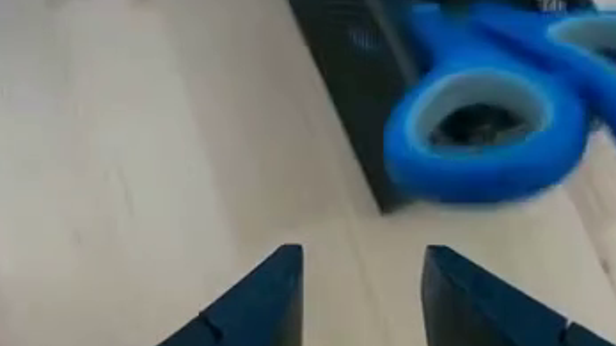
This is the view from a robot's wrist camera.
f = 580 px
### Verify: TCP axis passes within 0.9 inches of the blue-handled scissors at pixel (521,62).
a) Yes b) No
b

### How far past the fingertips, in the pointing direction, is the blue-handled scissors?
1 inch

